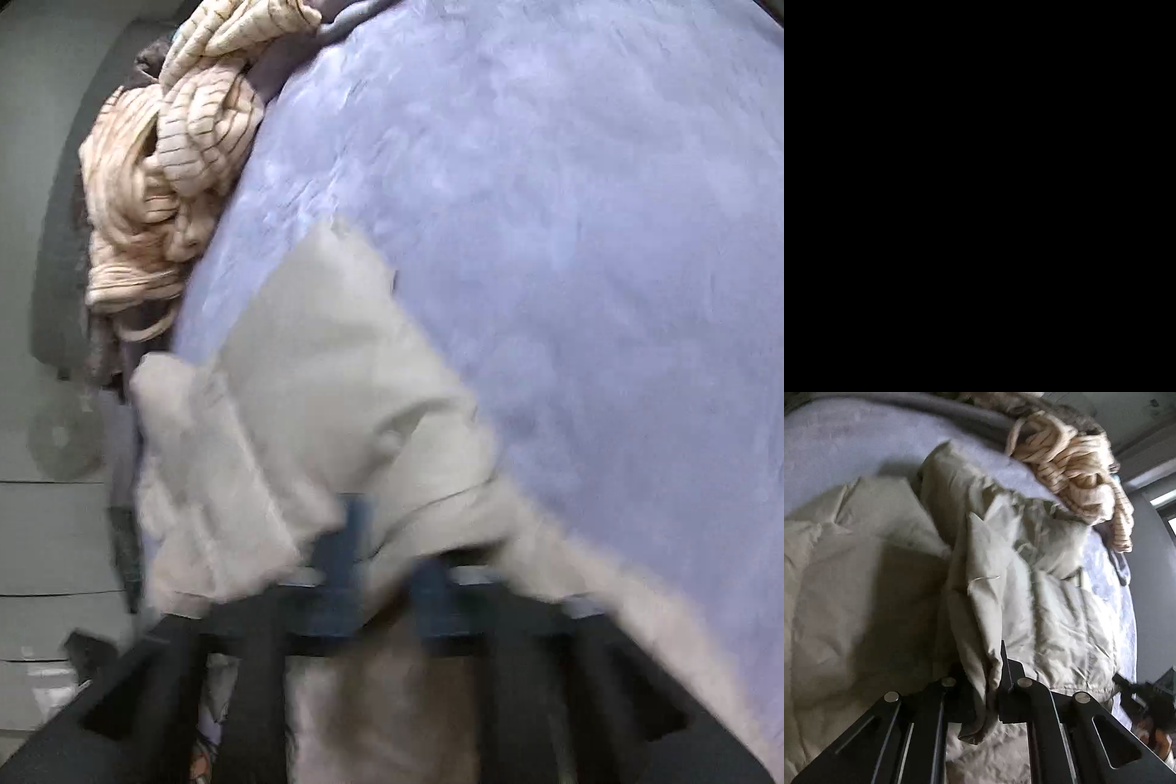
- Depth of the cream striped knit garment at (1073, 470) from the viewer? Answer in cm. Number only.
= 35.1
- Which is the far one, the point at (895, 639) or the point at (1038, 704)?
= point at (895, 639)
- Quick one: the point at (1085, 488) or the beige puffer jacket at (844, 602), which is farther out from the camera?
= point at (1085, 488)
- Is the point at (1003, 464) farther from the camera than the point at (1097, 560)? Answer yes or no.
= No
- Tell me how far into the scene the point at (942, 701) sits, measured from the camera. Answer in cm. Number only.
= 6.7
